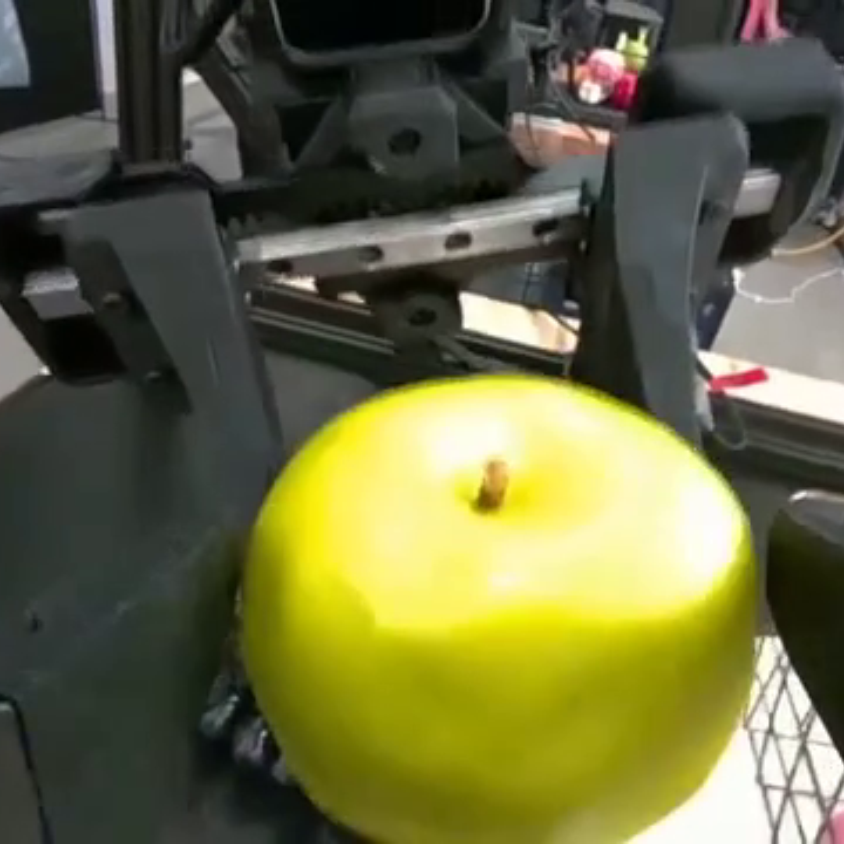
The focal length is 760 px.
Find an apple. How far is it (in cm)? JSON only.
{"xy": [498, 622], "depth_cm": 8.4}
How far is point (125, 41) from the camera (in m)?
0.491
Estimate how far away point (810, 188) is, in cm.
17.1
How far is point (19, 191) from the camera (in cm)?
14.8
